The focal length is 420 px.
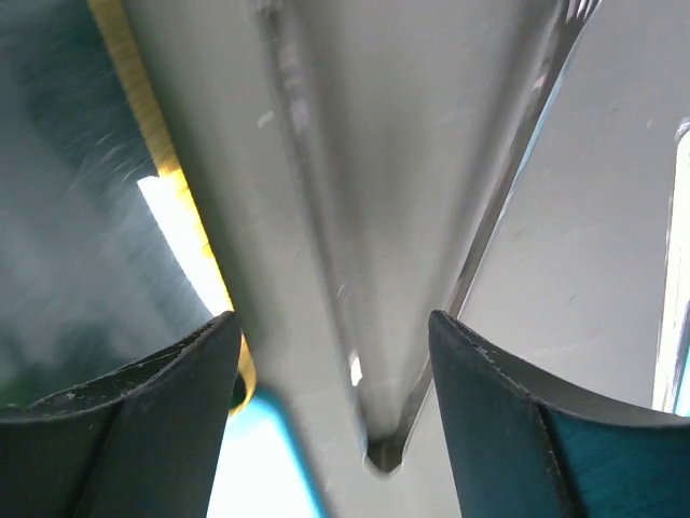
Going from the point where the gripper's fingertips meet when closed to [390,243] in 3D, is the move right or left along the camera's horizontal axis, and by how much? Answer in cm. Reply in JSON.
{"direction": "right", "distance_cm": 2.4}

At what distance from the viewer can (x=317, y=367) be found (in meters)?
0.23

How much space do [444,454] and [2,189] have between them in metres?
0.27

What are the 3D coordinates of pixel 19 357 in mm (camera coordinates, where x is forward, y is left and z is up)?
(239, 186, -54)

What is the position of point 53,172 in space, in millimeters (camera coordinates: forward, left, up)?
(188, 131, 41)

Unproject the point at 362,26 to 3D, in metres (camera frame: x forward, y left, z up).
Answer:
(0.154, -0.007, 0.086)

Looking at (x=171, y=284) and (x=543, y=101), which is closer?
(x=543, y=101)

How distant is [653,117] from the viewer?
157mm

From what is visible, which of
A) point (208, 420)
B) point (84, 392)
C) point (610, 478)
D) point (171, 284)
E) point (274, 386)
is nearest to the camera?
point (610, 478)

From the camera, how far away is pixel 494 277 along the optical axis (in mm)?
192

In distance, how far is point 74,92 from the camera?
0.562ft

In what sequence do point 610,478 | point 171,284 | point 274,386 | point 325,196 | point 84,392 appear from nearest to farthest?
point 610,478
point 84,392
point 325,196
point 171,284
point 274,386

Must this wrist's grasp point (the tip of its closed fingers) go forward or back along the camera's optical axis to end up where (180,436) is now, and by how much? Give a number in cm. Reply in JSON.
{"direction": "back", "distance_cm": 5.8}

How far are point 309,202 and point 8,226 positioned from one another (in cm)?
14.9

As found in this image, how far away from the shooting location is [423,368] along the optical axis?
218 mm

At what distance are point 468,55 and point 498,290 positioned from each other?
101 mm

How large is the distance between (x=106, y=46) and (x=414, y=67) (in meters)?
0.12

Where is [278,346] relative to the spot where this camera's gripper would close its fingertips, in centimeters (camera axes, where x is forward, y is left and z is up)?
(7.2, 3.1, -2.4)

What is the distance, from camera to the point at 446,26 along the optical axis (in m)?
0.15

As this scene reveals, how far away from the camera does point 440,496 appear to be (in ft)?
0.85

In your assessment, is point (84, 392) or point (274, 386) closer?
point (84, 392)

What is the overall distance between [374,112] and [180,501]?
0.14m

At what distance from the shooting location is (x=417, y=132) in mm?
168

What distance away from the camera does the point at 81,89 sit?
17.1 centimetres

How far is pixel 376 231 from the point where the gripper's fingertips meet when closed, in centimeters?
5.5

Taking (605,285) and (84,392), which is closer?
(84,392)

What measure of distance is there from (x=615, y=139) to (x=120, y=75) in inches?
7.46
